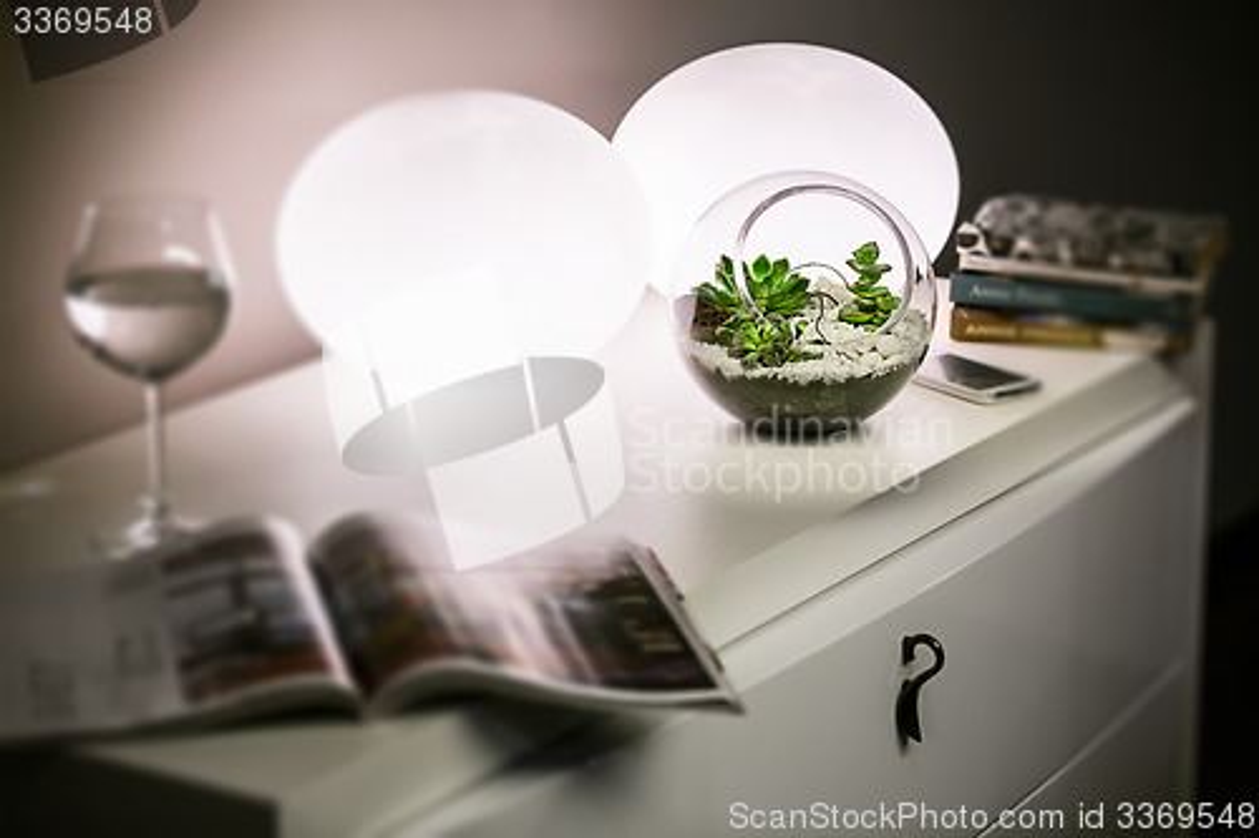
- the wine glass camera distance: 1.15 m.
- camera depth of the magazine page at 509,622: 1.13 m.
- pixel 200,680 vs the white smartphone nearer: Pixel 200,680.
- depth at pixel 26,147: 1.33 m.
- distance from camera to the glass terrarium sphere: 1.37 m.
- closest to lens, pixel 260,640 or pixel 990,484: Pixel 260,640.
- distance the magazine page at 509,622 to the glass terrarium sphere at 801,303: 0.34 m.
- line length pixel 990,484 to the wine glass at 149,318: 0.58 m.
